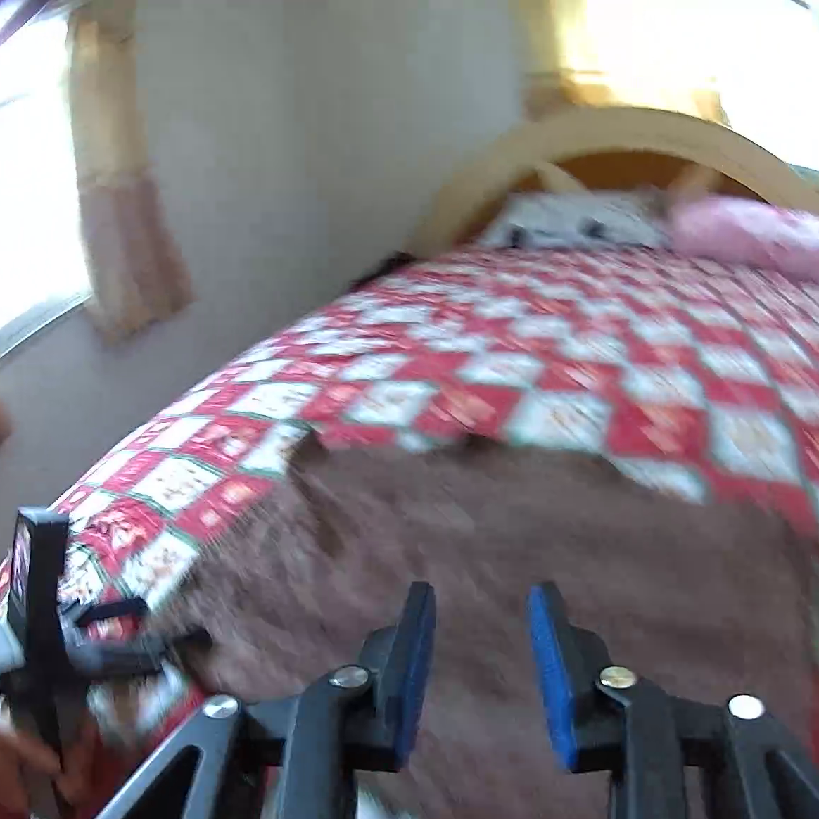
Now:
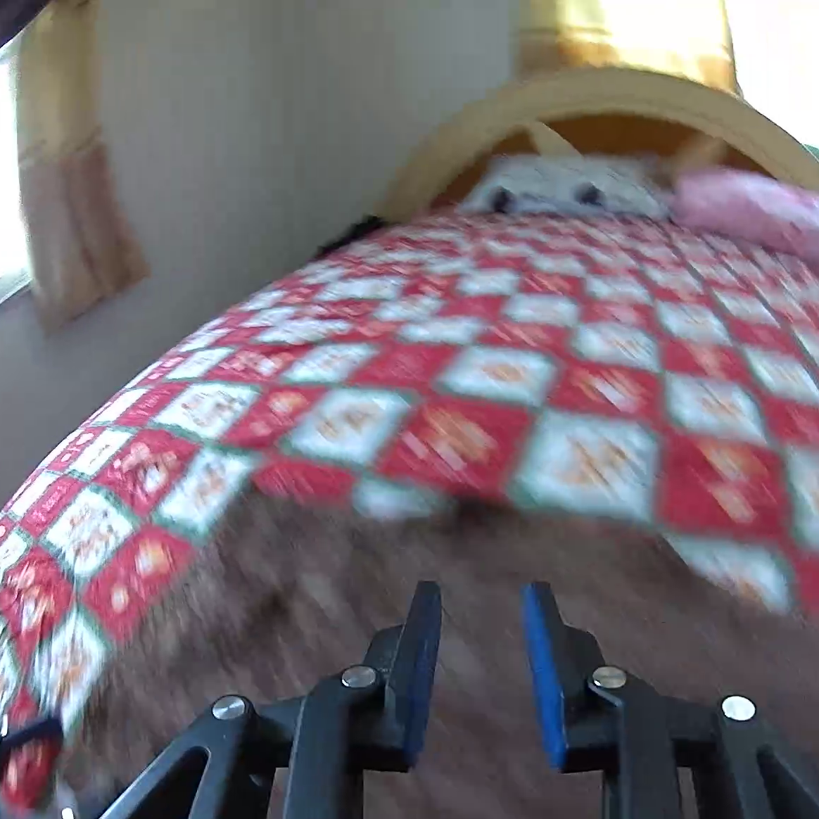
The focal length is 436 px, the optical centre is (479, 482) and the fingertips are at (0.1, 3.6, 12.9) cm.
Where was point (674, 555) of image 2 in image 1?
[613, 468]
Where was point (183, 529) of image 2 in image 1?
[266, 473]
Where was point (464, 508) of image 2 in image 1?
[473, 443]
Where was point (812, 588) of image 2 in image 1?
[720, 490]
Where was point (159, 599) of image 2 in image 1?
[244, 515]
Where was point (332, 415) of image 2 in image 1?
[379, 398]
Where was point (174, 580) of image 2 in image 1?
[259, 501]
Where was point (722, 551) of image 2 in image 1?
[646, 464]
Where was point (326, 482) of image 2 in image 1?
[377, 437]
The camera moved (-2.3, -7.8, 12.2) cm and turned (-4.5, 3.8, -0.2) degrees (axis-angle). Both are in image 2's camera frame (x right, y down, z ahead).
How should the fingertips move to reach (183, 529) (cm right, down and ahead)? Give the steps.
In image 1: (266, 473)
Lens distortion: too large to triangulate
Estimated depth ~ 27.2 cm
Right of the camera ~ -22.2 cm
Down from the camera ~ 3.5 cm
Offset = (right, down, depth) - fingertips = (-22.2, 3.5, 27.2) - (0.1, 3.6, 12.9) = (-22.3, -0.1, 14.3) cm
Is that point where the fingertips would close? no
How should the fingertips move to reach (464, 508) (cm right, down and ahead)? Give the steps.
In image 1: (473, 443)
Lens distortion: small
With the camera's turn undone = (473, 443) rotated by (4.5, -3.8, 0.2) degrees = (444, 408)
Disparity in y = 408 - 508 = -100 px
Pixels from centre = 408 - 482 = -74 px
Depth = (focal length * move down - pixels from centre * move ahead) / disparity = (436 * (-7.8) - (-74) * 12.2) / (-100) = (-3400.8 - (-902.8)) / (-100) = -2498 / (-100) = 25.0 cm
Right of the camera = (x - centre x) * depth / focal length = (464 - 479) * 25.0 / 436 = -0.9 cm
Down from the camera = (y - centre y) * depth / focal length = (508 - 482) * 25.0 / 436 = 1.5 cm
Offset = (right, down, depth) - fingertips = (-0.9, 1.5, 25.0) - (0.1, 3.6, 12.9) = (-1.0, -2.1, 12.1) cm
Is that point where the fingertips would close? no
